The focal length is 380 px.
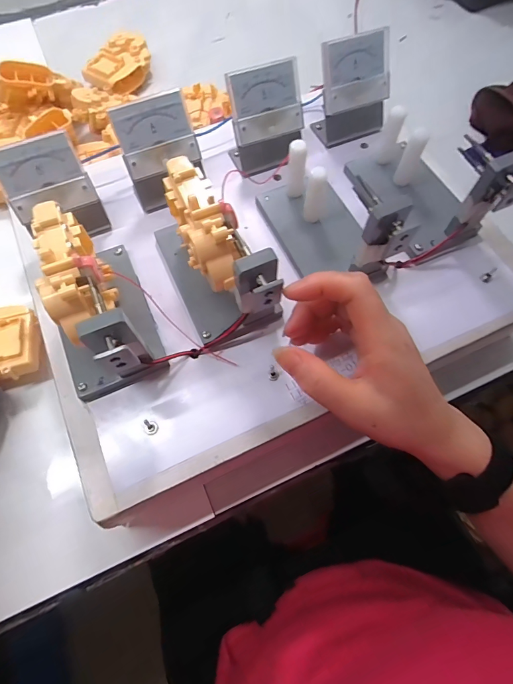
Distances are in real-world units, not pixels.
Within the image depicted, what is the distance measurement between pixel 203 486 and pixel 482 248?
1.058ft

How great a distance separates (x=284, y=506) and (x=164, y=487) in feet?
1.313

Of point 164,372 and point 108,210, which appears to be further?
point 108,210

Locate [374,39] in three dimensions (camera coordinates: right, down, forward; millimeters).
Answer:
(106, -272, 339)

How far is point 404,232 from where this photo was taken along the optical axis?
0.818 ft

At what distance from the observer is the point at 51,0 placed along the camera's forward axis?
63.8 centimetres

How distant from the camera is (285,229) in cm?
33.4

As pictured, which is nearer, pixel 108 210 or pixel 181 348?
pixel 181 348

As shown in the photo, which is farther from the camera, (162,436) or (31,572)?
(31,572)

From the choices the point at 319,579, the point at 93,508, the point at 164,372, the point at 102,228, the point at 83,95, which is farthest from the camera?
the point at 83,95

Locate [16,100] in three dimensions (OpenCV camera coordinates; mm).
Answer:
(-282, -283, 442)

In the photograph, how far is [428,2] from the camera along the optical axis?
0.623 meters

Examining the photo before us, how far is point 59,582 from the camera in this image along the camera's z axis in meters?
0.296

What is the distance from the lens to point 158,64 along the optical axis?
56.1cm

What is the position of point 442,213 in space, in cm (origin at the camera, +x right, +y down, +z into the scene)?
(17.4, -12.0, 35.2)

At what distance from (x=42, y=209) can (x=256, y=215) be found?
178mm

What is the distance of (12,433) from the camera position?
34.4 centimetres

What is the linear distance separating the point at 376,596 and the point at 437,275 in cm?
27.9

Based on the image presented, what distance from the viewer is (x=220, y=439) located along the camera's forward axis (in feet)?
0.891

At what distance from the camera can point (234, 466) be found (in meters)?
0.333

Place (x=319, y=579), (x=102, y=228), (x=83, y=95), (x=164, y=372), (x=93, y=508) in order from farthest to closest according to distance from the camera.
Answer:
1. (x=83, y=95)
2. (x=319, y=579)
3. (x=102, y=228)
4. (x=164, y=372)
5. (x=93, y=508)

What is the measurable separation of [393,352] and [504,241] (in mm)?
205

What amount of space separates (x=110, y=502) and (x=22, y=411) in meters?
0.158
